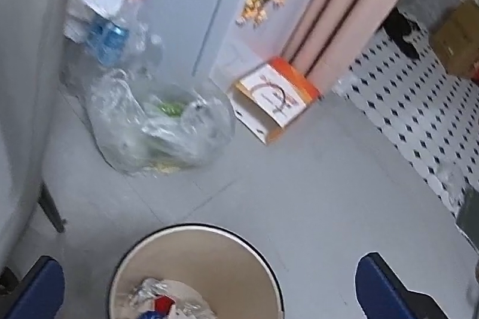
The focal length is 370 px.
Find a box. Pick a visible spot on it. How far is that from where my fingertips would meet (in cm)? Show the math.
Where the fingertips would meet: pixel (207, 251), depth ~ 13.1 cm
Box: pixel (272, 95), depth ~ 115.7 cm
Ahead = object depth - fingertip depth = 115.7 - 13.1 = 102.6 cm
Right of the fingertips ~ 20.8 cm
Down from the fingertips ~ -22.8 cm
Distance = sqrt(ahead**2 + right**2 + down**2) = sqrt(102.6**2 + 20.8**2 + (-22.8)**2) = 107.1 cm
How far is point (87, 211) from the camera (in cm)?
90.4
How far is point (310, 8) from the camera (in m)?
1.119
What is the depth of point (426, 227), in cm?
119.7
